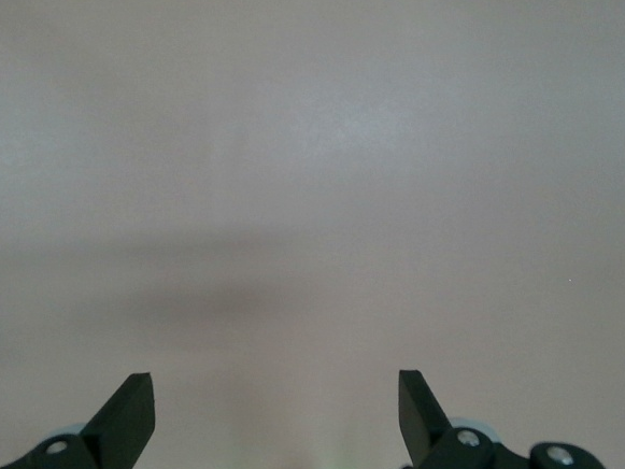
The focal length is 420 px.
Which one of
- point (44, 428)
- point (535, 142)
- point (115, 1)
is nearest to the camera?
point (115, 1)

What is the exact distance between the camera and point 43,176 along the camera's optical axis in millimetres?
625

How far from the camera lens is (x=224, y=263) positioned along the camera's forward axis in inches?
25.87

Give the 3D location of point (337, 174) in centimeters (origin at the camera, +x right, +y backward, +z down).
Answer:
(3.8, -63.9, -9.2)

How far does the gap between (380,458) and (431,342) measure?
0.226m

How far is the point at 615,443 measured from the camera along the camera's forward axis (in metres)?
0.728

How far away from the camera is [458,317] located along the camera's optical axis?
0.683m

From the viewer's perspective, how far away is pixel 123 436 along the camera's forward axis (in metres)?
0.125

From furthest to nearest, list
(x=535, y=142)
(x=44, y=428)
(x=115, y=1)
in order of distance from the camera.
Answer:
(x=44, y=428) → (x=535, y=142) → (x=115, y=1)

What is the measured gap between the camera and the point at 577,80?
625 mm

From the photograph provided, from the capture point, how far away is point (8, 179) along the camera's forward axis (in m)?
0.623

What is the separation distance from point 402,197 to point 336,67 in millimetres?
220

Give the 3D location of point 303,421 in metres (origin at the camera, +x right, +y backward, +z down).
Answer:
(-0.015, -0.705, 0.315)

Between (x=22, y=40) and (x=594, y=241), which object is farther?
(x=594, y=241)

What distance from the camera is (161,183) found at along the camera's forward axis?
0.633 meters

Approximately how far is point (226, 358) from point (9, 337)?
356 millimetres

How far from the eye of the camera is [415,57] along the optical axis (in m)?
0.613

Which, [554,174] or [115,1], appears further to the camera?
[554,174]

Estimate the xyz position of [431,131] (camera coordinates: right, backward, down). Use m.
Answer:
(0.181, -0.633, -0.156)

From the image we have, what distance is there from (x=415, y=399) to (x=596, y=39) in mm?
711

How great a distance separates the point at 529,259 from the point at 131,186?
0.637 m

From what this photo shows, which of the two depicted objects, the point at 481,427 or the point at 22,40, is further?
the point at 481,427

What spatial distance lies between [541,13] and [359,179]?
359 mm
